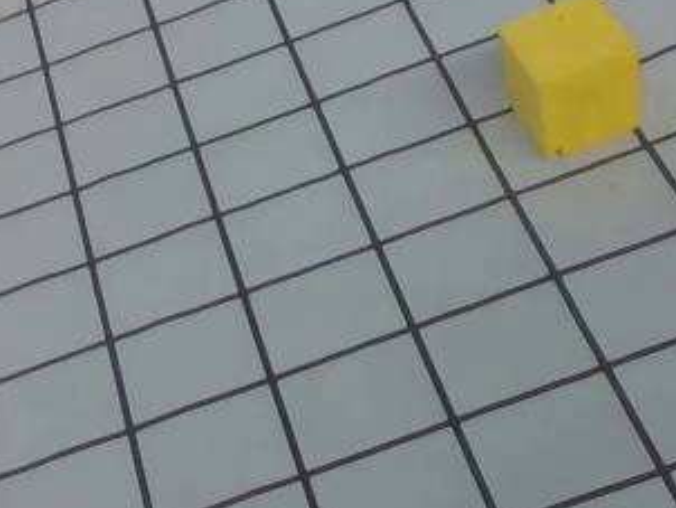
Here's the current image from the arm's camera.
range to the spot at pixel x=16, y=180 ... 54 centimeters.
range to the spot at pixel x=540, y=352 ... 43 centimeters.
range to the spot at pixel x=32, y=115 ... 57 centimeters.
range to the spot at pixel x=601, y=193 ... 47 centimeters.
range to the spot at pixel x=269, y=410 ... 43 centimeters.
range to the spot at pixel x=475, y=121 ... 51 centimeters.
